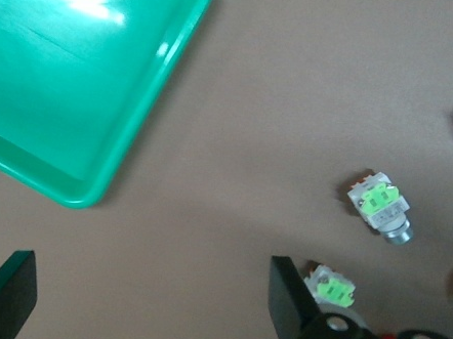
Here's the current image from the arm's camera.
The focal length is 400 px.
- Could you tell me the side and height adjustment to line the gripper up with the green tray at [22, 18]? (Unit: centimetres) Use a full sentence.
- Aligning the claw with the green tray in the end effector's frame takes 13.7 centimetres left and 14.6 centimetres up.
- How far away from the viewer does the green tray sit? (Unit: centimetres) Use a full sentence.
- By my estimate, the green tray is 37.2 centimetres from the camera.
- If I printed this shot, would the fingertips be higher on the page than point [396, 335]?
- Yes.
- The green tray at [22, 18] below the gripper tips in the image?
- No.
